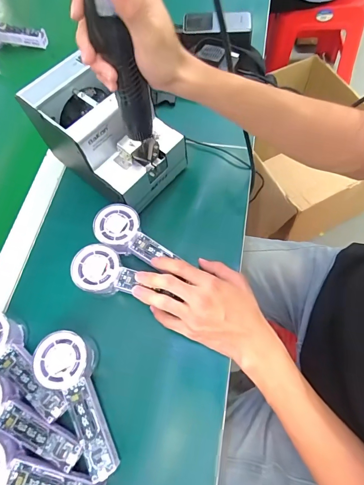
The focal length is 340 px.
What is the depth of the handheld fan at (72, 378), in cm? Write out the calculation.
Edge pixels: (60, 330), (94, 482)
Actual size ≈ 16.8 cm
Size in the image = √((94 - 60)² + (482 - 330)²) = 156 px
Distance from the camera = focal length × actual size / size in the image = 340 × 16.8 / 156 = 36.6 cm
